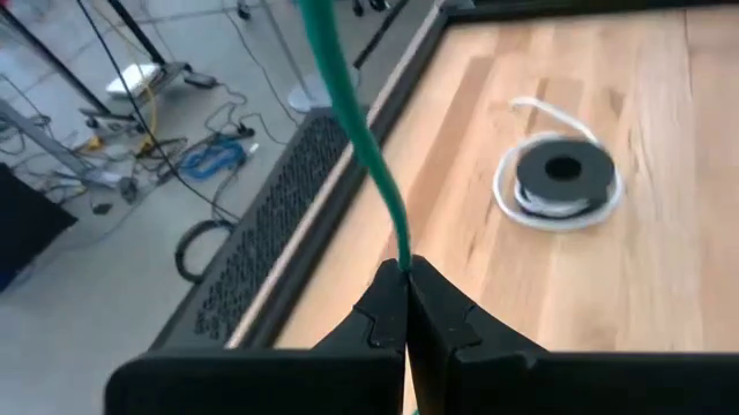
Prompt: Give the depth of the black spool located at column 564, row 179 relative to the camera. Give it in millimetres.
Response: 282 millimetres

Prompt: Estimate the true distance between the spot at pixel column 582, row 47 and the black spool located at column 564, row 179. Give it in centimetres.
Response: 22.2 centimetres

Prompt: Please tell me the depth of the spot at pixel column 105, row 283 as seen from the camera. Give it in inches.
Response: 60.9 inches

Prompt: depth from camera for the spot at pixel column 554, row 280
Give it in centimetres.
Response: 26.5 centimetres

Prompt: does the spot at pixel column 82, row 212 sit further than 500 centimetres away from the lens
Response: no

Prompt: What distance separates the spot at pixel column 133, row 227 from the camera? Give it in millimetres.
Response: 1725 millimetres

